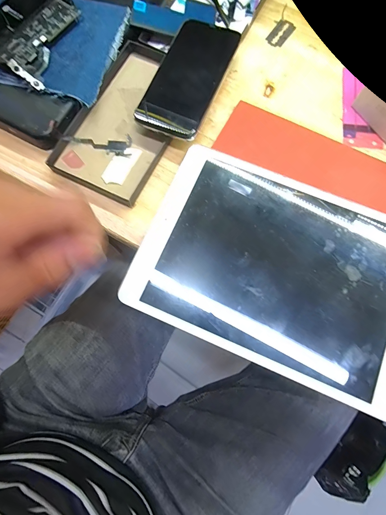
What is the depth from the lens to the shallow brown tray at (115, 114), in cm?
29.6
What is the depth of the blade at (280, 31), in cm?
33.0
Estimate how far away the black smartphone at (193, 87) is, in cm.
28.7
